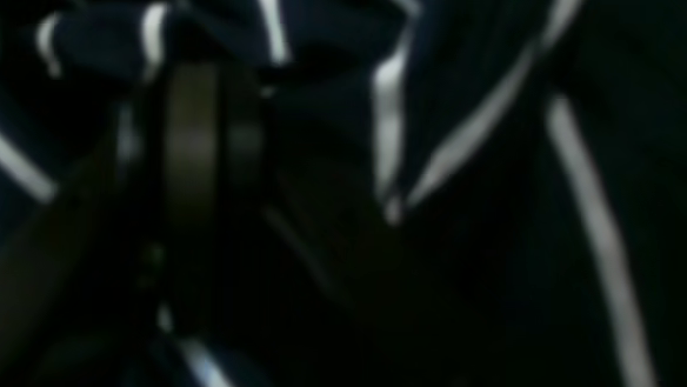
Input: Please report the distance between the lens and the spot at (244, 186). In inches, please.
Output: about 3.5 in
Input: What's the z-distance of the spot at (582, 47) from the camera, in inches?
Output: about 4.0 in
Input: distance from camera to the spot at (637, 13), in inches?
Output: about 3.9 in
Input: The spot at (664, 200) is less than 6 in from camera, true? Answer yes or no.
Output: yes
Input: Measure how far the spot at (664, 200) and the spot at (244, 186) are from each other. In inches, please.
Output: about 2.3 in
